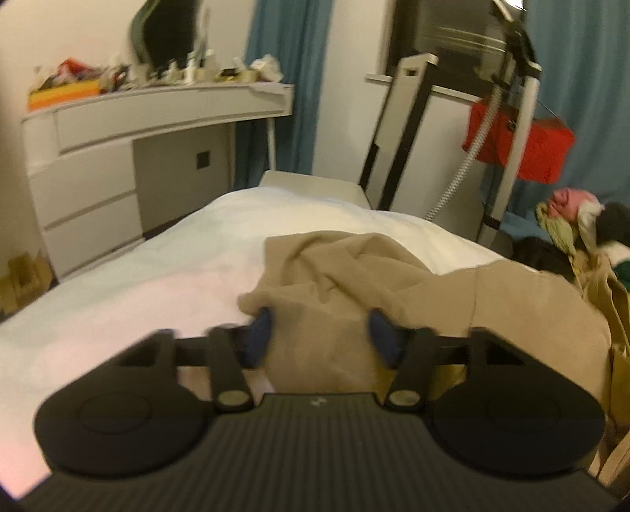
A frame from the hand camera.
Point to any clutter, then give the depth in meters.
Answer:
(x=118, y=75), 0.72 meters
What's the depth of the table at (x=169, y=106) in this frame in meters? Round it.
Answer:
0.82 meters
